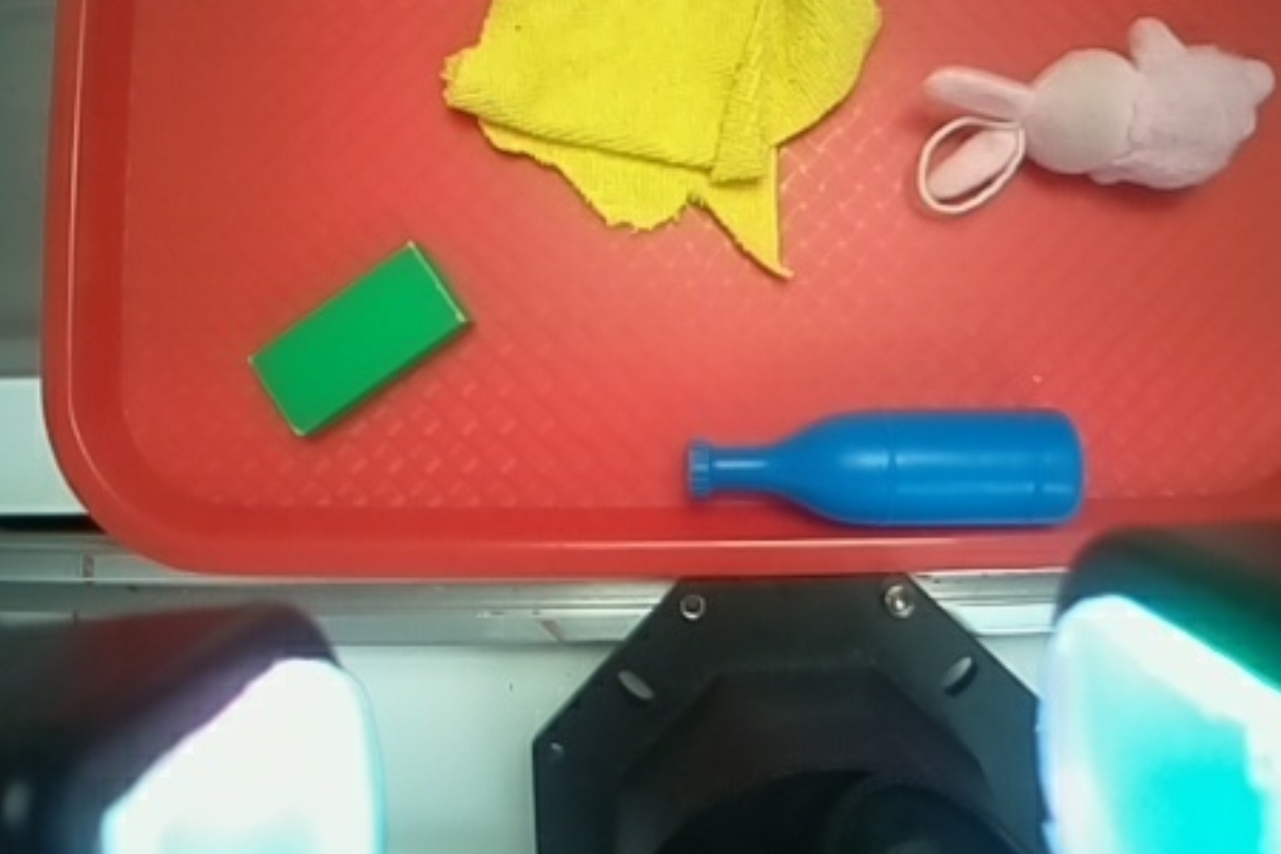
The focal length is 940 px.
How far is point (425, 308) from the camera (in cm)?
28.3
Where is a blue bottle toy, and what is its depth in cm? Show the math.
Pixel: (892, 465)
Endpoints: (687, 469), (1083, 469)
Size in the image = 1083 − 687 = 396 px
Physical size ≈ 11.2 cm
Depth = focal length × physical size ÷ size in the image = 940 × 11.2 ÷ 396 = 26.6 cm
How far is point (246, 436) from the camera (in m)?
0.292
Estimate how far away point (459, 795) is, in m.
0.286
